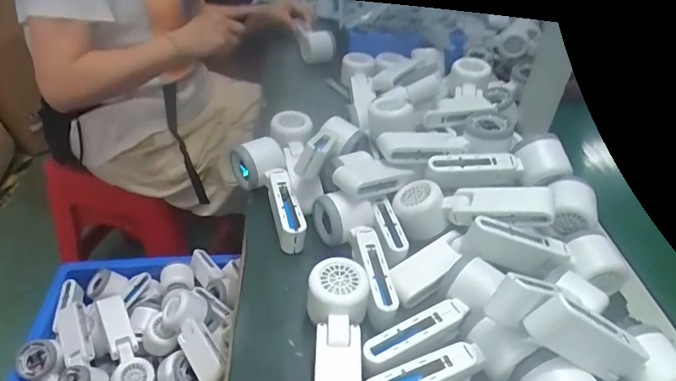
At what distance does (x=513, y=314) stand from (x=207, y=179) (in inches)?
29.49

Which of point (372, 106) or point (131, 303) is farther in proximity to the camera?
point (131, 303)

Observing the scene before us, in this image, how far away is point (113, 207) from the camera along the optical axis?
3.353 feet

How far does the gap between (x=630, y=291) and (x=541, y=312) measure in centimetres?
19.5

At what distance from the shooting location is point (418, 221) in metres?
0.520

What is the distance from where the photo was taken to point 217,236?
119.2 cm

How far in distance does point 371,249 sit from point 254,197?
0.176m

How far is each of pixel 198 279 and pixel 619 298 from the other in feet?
2.213

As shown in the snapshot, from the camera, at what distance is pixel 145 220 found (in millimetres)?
1075

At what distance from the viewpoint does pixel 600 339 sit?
365 millimetres

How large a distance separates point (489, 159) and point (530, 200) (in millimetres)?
66

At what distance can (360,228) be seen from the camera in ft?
1.650

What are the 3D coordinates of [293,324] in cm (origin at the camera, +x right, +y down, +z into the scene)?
(-4.3, 13.0, 45.5)

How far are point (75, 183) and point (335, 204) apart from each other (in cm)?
71.7

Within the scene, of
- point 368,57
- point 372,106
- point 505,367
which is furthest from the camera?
point 368,57

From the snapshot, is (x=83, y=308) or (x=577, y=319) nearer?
(x=577, y=319)

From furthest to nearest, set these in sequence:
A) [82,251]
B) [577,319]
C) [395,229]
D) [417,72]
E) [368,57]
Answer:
[82,251] > [368,57] > [417,72] > [395,229] > [577,319]

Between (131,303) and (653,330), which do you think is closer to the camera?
(653,330)

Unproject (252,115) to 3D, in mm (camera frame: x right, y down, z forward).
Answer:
(-199, -175, 1089)

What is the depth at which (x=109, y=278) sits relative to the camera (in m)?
0.920

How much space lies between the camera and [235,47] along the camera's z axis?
97.7cm

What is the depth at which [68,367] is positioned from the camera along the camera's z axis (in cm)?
72.1

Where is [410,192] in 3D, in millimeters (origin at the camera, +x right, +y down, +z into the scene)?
(84, 2, 543)
